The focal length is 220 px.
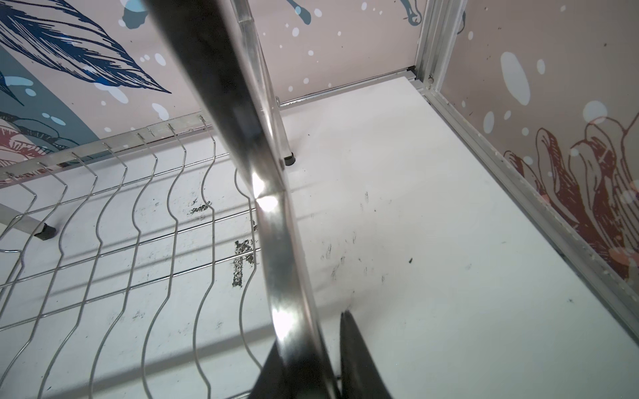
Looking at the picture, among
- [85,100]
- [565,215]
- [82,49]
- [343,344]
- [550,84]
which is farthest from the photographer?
[85,100]

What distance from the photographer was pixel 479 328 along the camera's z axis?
0.176 m

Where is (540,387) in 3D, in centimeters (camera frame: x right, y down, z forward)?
(15.4, 12.4, 15.4)

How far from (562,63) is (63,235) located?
57.8 cm

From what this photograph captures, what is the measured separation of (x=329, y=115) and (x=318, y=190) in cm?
13.2

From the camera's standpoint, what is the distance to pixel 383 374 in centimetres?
16.9

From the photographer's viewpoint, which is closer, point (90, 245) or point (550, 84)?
point (550, 84)

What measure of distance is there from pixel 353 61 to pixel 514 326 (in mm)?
381

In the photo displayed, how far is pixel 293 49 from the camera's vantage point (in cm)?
34.7

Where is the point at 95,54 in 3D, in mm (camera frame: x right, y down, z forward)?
(-298, -177, 298)

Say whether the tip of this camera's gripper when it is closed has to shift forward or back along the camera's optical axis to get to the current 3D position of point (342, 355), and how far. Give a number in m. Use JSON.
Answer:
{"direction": "back", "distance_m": 0.022}

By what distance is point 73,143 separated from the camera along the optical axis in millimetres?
365

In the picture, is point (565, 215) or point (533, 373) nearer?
point (533, 373)

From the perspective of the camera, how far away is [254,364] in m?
0.182

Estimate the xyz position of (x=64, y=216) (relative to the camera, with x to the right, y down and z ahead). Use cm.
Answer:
(-33.1, 2.4, 29.1)

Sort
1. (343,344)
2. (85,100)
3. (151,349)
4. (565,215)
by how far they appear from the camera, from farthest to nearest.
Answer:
(85,100), (565,215), (151,349), (343,344)

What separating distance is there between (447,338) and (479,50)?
0.345 m

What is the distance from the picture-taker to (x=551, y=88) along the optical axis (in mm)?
236

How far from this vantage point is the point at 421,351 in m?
0.173

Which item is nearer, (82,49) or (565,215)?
(565,215)

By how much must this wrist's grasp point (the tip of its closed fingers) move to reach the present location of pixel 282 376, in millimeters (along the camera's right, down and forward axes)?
(-9, -3, -32)

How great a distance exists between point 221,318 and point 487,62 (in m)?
0.428

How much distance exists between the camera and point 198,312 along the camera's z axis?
206mm

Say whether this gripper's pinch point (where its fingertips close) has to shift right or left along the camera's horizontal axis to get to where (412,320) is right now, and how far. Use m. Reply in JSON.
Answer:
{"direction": "right", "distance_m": 0.079}

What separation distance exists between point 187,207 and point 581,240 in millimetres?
448

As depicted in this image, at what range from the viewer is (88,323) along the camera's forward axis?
0.695ft

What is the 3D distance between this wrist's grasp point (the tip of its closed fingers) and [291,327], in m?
0.036
